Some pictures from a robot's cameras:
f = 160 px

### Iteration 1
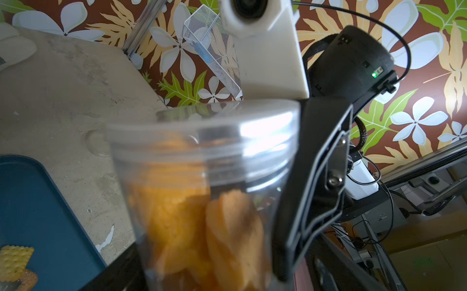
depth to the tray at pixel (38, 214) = 269 mm
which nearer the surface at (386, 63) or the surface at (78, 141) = the surface at (386, 63)

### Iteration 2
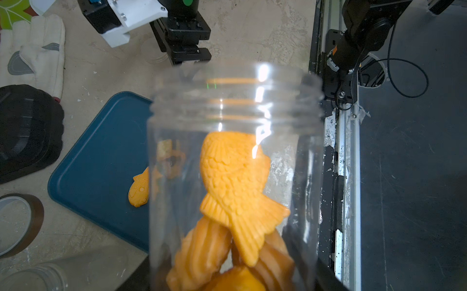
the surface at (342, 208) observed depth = 287 mm
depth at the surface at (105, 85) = 361 mm

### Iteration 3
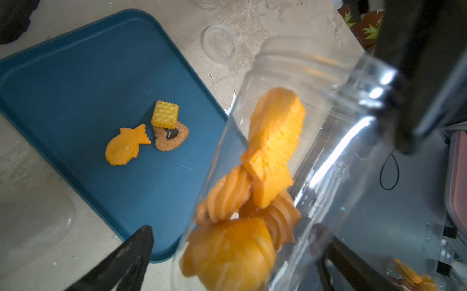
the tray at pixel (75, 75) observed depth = 222 mm
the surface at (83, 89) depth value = 223 mm

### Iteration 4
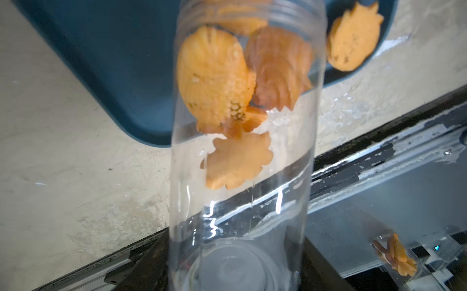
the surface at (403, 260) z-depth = 350 mm
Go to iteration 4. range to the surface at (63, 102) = 129 mm
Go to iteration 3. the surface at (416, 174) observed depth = 497 mm
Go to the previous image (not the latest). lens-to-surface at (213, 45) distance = 305 mm
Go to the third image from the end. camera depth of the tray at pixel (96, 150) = 309 mm
